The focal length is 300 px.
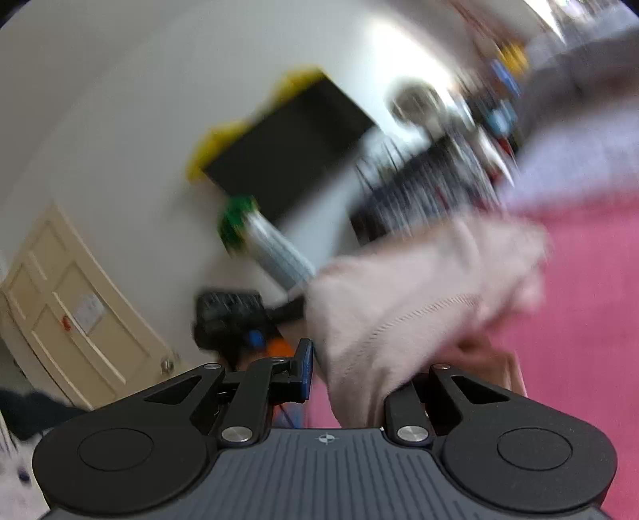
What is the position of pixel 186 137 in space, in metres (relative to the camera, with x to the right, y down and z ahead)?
(-0.739, -0.727, 1.310)

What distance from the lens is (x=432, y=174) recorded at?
134.9cm

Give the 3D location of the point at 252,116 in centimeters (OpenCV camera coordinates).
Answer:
(-39.7, -84.7, 137.7)

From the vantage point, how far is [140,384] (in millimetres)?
1236

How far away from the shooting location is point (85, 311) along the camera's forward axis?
3.810 ft

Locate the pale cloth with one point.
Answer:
[419, 296]

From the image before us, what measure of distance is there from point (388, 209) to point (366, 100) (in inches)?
29.42

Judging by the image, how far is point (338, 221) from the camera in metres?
1.529

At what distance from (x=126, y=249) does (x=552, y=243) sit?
1.653m

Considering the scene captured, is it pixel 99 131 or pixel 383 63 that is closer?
pixel 99 131

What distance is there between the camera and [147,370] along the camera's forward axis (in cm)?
126.2

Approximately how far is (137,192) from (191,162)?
331 mm

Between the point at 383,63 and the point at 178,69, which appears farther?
the point at 383,63

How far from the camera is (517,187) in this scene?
557mm

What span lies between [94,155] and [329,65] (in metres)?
1.469

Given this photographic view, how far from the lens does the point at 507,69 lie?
4.175ft

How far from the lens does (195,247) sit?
136.4 cm
